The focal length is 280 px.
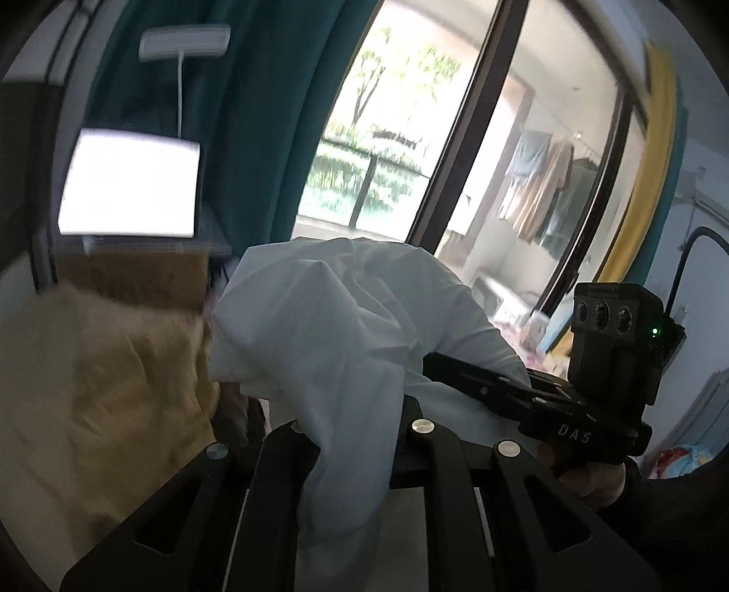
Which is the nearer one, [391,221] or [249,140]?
[249,140]

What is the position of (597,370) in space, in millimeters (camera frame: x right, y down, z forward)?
(175, 53, 148)

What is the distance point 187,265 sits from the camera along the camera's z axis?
350mm

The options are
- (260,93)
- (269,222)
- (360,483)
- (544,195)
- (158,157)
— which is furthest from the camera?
(544,195)

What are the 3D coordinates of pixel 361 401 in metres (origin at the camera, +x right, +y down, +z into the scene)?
(0.000, 0.030, 0.078)

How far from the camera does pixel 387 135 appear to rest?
1891 millimetres

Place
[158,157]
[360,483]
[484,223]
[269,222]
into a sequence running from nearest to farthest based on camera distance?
[360,483], [158,157], [269,222], [484,223]

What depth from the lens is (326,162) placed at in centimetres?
187.6

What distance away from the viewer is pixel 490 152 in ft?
6.555

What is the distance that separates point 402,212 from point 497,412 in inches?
91.32

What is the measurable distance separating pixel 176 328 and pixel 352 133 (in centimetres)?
203.0

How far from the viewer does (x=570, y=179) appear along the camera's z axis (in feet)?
4.602

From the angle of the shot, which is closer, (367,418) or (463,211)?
(367,418)

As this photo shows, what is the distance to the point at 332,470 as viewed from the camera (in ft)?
0.221

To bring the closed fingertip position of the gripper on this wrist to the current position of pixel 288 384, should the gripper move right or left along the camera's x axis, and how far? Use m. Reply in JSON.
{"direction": "left", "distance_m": 0.022}

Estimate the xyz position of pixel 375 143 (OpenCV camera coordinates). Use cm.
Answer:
(10.6, -117.4, 190.1)

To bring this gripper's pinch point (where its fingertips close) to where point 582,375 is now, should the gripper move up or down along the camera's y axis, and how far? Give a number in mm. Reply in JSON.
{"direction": "down", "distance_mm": 25}

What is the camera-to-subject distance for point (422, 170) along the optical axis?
212.7cm

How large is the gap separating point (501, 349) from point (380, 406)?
109 mm

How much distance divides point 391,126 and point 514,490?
2277mm

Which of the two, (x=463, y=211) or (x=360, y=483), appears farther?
(x=463, y=211)

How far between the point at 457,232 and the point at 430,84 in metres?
1.315

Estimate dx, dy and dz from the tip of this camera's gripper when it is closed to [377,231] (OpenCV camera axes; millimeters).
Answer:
(137, -603, 2185)

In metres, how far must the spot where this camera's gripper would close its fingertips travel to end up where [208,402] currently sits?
0.152

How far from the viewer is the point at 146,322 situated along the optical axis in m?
0.190

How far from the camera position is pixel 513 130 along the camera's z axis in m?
1.652

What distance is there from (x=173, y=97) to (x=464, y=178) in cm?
69.9
